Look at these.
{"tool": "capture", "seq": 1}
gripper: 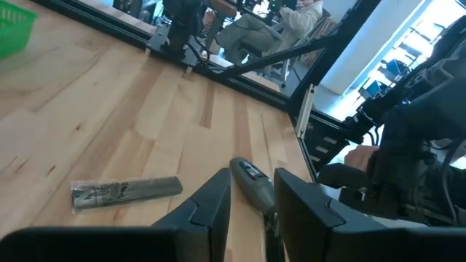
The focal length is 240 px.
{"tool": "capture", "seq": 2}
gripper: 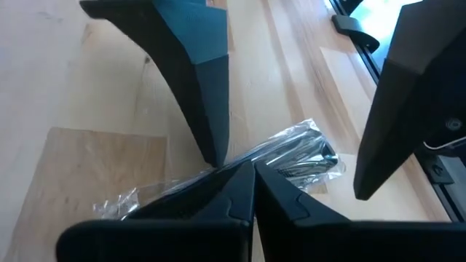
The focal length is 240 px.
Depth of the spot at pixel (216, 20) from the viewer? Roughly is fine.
8 centimeters.
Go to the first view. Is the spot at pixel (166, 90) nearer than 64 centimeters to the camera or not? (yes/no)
Yes.
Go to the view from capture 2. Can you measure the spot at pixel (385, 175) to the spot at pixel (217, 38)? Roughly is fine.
Around 8 centimeters.
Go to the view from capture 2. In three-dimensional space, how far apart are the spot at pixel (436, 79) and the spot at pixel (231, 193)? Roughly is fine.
About 7 centimeters.
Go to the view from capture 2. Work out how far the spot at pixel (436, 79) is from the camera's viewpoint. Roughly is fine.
7 centimeters.
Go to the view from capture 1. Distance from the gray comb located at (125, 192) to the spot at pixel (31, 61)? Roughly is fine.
I get 29 centimeters.
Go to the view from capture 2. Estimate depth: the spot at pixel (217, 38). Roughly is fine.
Looks like 8 centimeters.
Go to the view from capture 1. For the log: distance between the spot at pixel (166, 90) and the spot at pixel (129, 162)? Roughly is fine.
It comes to 22 centimeters.
